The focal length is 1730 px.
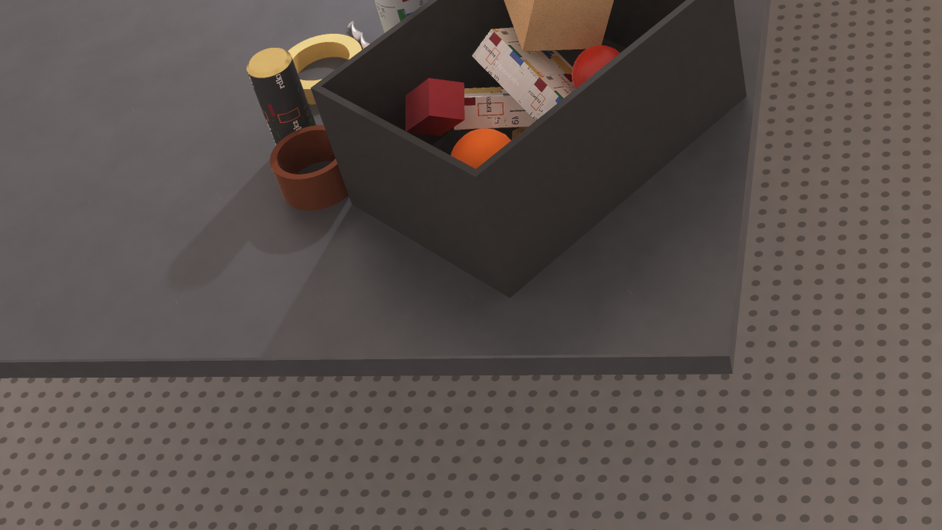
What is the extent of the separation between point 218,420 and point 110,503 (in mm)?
208

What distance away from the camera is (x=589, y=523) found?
7.903 ft

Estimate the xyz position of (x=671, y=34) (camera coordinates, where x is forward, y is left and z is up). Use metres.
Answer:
(1.804, -0.209, 0.240)

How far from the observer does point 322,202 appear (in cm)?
195.7

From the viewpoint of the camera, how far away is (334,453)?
2604 mm

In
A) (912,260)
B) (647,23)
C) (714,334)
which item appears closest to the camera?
(714,334)

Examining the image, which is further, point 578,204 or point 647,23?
point 647,23

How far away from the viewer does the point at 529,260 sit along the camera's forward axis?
5.882 feet

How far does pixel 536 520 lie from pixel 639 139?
77.6 centimetres

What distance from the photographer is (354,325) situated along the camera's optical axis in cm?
181.7

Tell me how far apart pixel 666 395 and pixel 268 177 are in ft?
2.605

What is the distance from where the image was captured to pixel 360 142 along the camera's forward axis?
183.3 cm

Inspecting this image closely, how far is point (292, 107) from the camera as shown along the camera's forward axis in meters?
1.979

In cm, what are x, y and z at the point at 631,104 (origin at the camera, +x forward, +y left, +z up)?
(180.4, -16.7, 16.7)

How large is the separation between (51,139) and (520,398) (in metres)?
0.820

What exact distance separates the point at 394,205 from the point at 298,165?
0.634 feet

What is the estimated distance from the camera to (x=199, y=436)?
2.689m

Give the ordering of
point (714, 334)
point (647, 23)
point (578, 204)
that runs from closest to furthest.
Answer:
point (714, 334) < point (578, 204) < point (647, 23)

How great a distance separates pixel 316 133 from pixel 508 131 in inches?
8.74

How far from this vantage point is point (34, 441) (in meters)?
2.760

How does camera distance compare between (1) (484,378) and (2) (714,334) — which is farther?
(1) (484,378)

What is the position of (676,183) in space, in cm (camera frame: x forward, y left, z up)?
(186.6, -22.2, 8.8)

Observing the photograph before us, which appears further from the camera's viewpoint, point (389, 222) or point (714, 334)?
point (389, 222)
